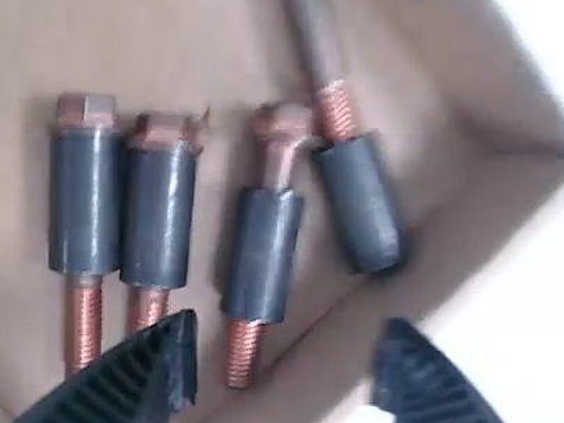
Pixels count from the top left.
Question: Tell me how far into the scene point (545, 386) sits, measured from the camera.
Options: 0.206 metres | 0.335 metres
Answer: 0.206 metres

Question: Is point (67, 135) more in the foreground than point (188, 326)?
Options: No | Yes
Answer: No

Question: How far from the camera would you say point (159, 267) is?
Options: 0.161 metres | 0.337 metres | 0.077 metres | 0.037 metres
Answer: 0.161 metres

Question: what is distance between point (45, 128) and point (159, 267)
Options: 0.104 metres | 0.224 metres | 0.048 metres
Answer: 0.048 metres

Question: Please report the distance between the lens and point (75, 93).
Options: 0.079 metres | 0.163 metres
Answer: 0.163 metres

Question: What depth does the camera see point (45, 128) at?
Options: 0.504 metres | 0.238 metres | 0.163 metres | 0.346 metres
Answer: 0.163 metres

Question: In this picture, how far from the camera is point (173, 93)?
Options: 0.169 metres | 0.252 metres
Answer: 0.169 metres

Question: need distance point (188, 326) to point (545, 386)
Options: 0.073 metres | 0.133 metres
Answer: 0.133 metres

